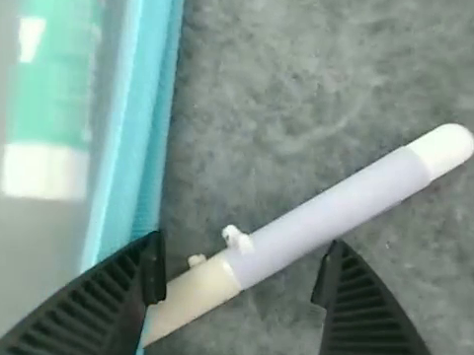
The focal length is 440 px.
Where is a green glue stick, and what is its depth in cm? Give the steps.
Location: (48, 135)
Edge pixels: (18, 63), (95, 71)
Size in pixels = √((95 − 18)² + (71 − 63)²) = 77 px
Actual size ≈ 2.2 cm
Depth = focal length × actual size ÷ size in pixels = 440 × 2.2 ÷ 77 = 12.6 cm
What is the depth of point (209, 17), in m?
0.121
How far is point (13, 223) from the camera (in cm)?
13.1
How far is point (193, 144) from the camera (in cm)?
12.5
